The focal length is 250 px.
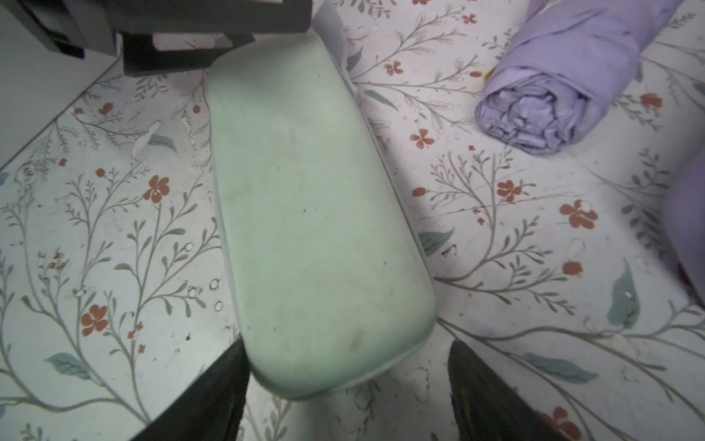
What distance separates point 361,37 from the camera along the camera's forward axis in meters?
0.20

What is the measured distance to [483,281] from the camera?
12.6 cm

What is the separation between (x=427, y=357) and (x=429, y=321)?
38 millimetres

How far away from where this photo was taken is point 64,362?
133 mm

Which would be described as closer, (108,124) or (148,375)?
(148,375)

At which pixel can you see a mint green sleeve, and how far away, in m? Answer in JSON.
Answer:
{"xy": [317, 214], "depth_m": 0.103}

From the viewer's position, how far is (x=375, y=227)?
10.0 centimetres

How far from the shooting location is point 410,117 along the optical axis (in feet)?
0.55

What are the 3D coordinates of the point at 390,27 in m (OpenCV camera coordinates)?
(0.033, -0.144, 0.202)

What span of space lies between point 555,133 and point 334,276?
0.13 m

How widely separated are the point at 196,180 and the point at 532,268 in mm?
207

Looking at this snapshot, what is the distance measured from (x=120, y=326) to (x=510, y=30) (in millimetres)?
318

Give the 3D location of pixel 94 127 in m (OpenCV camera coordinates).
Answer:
(-0.202, -0.065, 0.194)

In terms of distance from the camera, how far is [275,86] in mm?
129

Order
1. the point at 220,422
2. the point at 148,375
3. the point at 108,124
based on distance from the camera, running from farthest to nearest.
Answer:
the point at 108,124, the point at 148,375, the point at 220,422

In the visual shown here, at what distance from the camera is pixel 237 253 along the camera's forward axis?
0.331ft

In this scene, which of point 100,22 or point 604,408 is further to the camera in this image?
point 604,408

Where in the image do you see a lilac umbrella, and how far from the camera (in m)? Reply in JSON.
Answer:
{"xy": [565, 75], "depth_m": 0.115}

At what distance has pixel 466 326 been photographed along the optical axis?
4.72 inches
